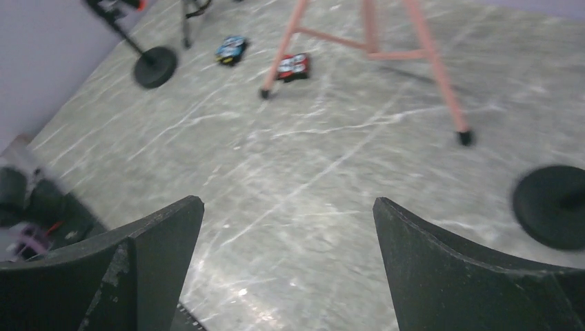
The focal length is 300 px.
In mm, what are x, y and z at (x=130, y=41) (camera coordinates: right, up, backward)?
(-353, 260, -625)

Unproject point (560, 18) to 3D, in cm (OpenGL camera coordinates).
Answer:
(42.2, 23.3, -47.6)

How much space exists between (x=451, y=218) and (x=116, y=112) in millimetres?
706

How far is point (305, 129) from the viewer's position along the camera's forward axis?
525mm

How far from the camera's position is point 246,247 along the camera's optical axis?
0.470 metres

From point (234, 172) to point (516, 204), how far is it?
42.3cm

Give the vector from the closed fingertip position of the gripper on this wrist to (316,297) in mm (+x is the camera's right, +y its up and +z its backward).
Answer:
(31, -166, -265)

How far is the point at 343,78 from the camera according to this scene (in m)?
0.546

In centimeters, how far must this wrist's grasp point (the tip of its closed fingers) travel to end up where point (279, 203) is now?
33.8

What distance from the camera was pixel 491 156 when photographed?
0.424 metres

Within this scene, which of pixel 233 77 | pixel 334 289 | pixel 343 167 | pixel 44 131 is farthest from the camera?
pixel 44 131

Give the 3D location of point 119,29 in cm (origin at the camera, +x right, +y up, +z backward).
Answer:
(-36.0, 27.1, -59.8)

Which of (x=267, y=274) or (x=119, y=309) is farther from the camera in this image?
(x=267, y=274)

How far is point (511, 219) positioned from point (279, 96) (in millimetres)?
415

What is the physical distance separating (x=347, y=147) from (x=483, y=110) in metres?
0.214

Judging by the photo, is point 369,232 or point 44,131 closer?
point 369,232

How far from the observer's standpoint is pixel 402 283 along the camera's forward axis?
0.108m

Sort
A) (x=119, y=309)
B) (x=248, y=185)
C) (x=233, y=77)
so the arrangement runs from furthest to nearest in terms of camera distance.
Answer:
1. (x=233, y=77)
2. (x=248, y=185)
3. (x=119, y=309)

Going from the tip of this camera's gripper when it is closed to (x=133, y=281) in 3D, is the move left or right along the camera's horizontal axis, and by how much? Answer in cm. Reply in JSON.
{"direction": "left", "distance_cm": 4.3}

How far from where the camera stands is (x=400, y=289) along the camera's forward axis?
110 mm

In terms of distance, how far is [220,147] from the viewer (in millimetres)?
560

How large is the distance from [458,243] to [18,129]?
976 millimetres

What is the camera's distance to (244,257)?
0.464m

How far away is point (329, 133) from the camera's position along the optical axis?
1.669 feet

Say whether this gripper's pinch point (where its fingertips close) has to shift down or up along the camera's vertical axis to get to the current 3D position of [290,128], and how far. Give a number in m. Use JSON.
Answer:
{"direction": "up", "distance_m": 0.082}

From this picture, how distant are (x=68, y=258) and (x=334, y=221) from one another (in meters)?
0.400

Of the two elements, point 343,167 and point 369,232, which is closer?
point 369,232
